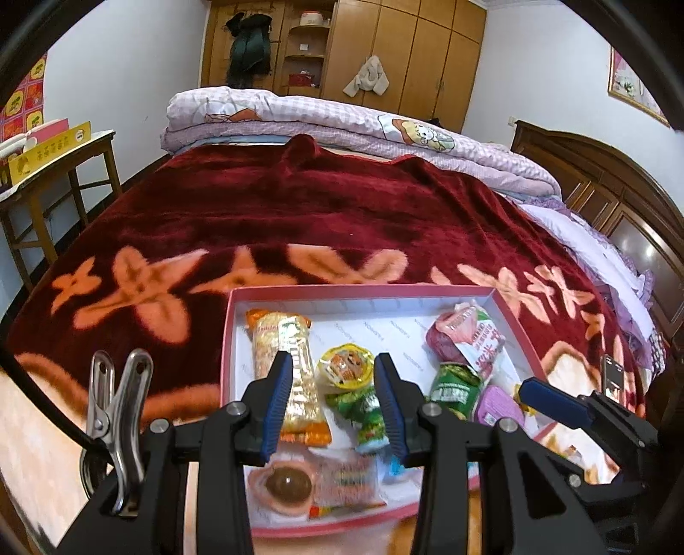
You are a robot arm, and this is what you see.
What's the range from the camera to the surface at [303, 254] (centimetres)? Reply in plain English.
Looking through the camera, the surface at [303, 254] is about 28.1 centimeters away.
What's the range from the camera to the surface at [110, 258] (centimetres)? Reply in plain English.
Looking through the camera, the surface at [110, 258] is about 24.0 centimeters away.
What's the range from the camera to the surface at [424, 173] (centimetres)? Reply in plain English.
Looking through the camera, the surface at [424, 173] is about 65.7 centimeters away.
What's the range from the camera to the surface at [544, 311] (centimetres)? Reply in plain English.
Looking through the camera, the surface at [544, 311] is about 30.7 centimeters away.
